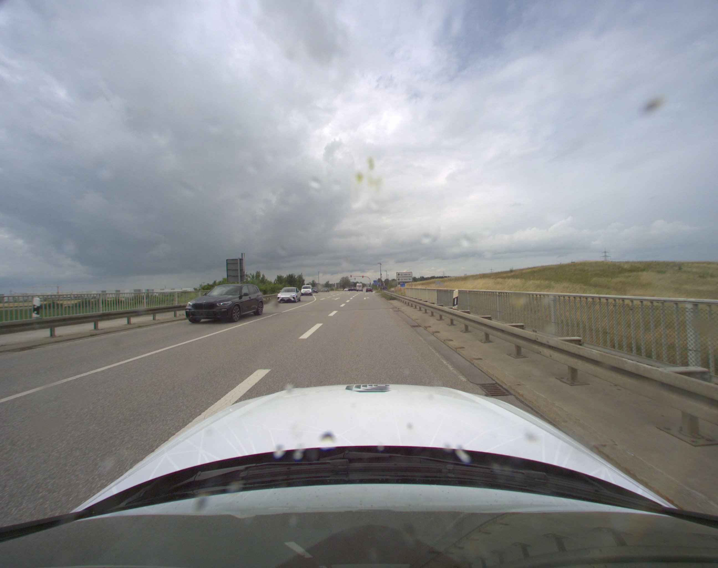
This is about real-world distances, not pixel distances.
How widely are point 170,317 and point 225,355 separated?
35.3ft

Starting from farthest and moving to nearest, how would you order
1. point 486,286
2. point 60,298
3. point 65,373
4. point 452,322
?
point 486,286, point 60,298, point 452,322, point 65,373

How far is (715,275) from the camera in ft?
156

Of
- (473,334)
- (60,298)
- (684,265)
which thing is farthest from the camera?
(684,265)

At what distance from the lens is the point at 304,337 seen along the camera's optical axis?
8.10 meters

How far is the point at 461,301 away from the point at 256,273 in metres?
46.4

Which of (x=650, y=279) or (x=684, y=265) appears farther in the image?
(x=684, y=265)

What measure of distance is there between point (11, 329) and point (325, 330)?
8.41 m

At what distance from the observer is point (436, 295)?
14308 mm

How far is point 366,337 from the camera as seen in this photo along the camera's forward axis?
7821 millimetres

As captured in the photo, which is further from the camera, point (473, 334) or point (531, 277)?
point (531, 277)

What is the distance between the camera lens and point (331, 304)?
2360 centimetres

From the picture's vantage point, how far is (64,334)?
921 centimetres

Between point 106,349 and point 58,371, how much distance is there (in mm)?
2003

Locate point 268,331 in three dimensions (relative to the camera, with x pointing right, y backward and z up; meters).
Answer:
(-3.31, -9.30, -1.69)

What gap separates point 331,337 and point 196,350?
11.3ft

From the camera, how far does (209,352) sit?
6349 mm

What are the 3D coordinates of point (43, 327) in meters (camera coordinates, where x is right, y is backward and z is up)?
(-9.47, -7.92, -1.30)

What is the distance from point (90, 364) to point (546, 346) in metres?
8.41

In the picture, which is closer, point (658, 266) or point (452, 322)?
point (452, 322)

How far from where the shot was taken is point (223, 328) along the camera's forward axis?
1033cm

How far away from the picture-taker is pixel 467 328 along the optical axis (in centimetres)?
779

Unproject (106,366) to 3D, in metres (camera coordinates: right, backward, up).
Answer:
(-5.05, -5.26, -1.63)
